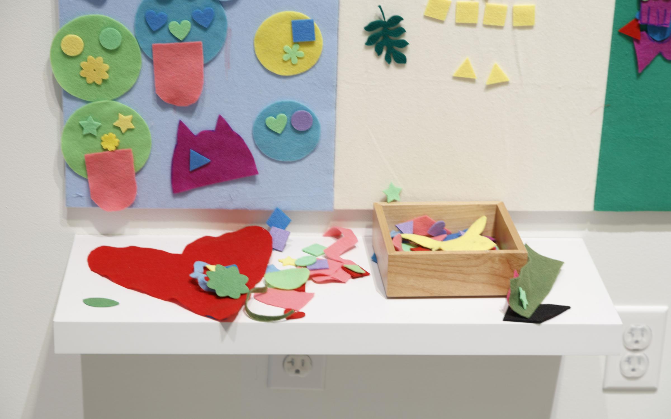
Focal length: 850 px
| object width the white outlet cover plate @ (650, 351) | 7.1 centimetres |
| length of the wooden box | 18.1 centimetres |
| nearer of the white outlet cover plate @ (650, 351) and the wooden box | the wooden box |
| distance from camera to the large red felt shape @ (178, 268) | 102.6 centimetres |
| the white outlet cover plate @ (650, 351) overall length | 12.3 centimetres |
